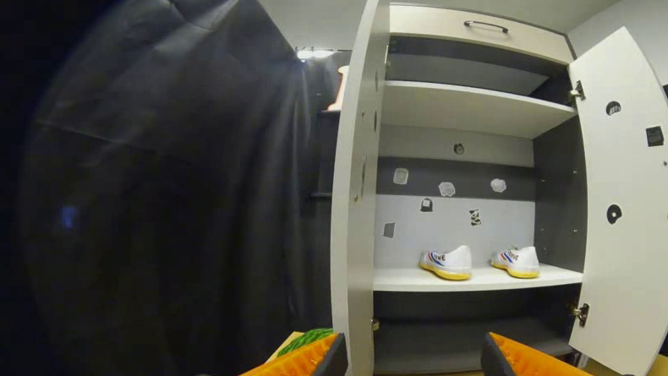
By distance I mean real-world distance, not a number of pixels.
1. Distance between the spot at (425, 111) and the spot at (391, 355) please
It's about 0.647 m.
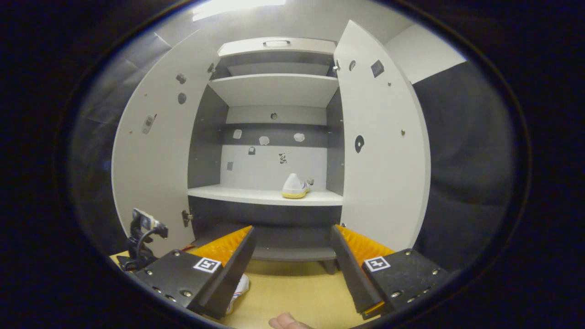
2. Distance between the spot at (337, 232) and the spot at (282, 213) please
It's about 0.527 m.
